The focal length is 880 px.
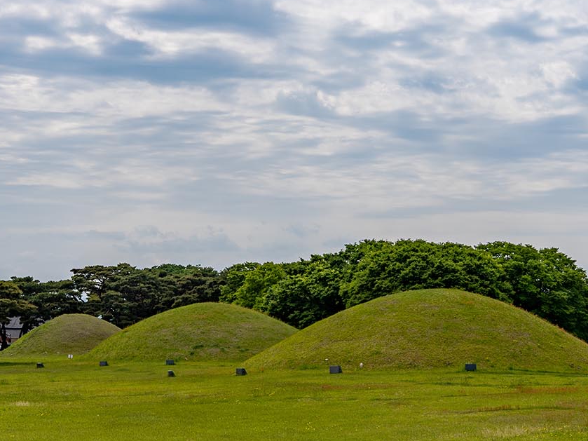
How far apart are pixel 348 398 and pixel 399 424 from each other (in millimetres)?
16052

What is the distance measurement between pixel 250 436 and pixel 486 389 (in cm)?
3195

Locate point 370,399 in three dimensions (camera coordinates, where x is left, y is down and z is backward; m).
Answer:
(-5.55, 13.24, -64.88)

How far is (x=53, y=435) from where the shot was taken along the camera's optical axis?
44.7 meters

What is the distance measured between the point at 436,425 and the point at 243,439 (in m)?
11.7

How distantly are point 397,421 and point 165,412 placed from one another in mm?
15539

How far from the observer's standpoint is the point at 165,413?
56.6 m

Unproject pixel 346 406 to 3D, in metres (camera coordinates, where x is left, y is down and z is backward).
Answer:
(-3.56, 12.88, -60.66)

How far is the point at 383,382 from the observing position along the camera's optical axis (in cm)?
7948

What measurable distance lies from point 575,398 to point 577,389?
8.04 m

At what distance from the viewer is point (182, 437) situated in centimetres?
4488

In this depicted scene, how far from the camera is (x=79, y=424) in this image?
4976 centimetres

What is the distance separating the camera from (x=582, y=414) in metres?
53.0

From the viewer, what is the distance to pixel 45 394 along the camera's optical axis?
7116 centimetres

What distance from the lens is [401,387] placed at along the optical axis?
74289mm

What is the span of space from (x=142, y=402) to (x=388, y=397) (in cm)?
1821

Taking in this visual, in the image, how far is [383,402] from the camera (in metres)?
62.3

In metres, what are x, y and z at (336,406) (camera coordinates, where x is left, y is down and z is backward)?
(-2.82, 12.87, -60.33)
